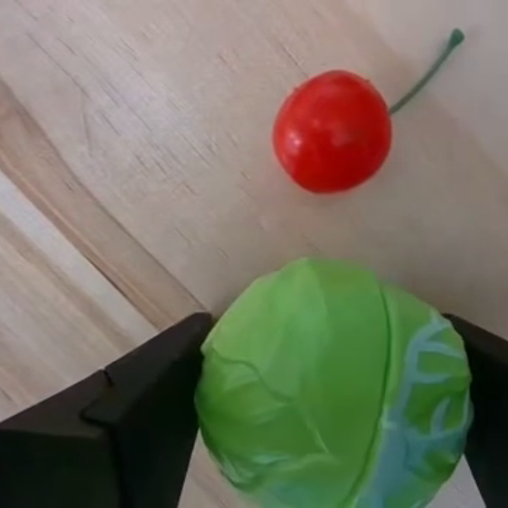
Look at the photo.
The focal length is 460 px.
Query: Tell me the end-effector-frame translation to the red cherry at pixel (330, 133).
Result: left 0.2 cm / up 4.8 cm / back 0.3 cm
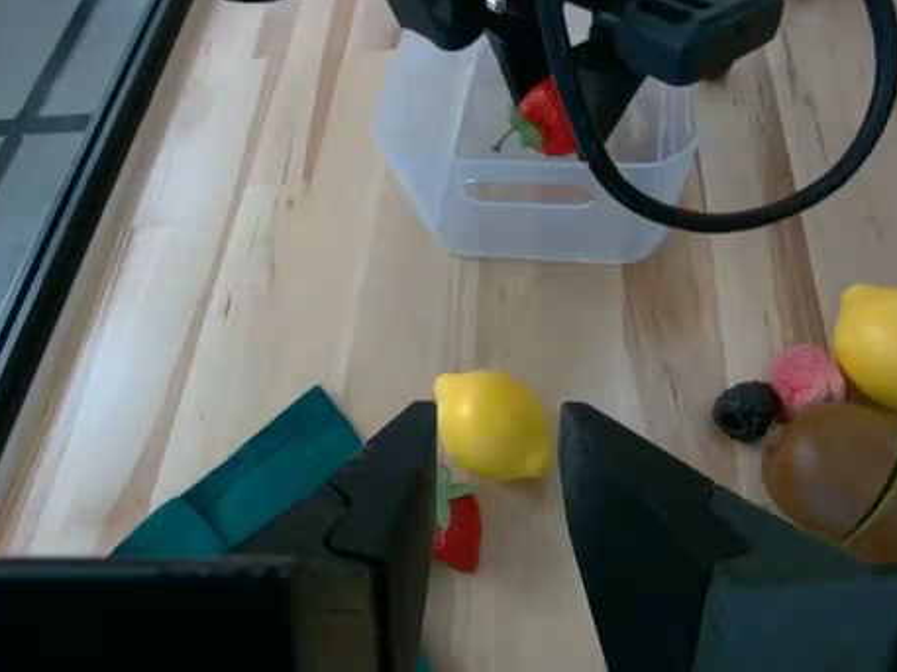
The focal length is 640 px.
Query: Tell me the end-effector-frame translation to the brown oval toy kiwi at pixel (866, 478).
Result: right 13.1 cm / down 6.8 cm / forward 8.9 cm
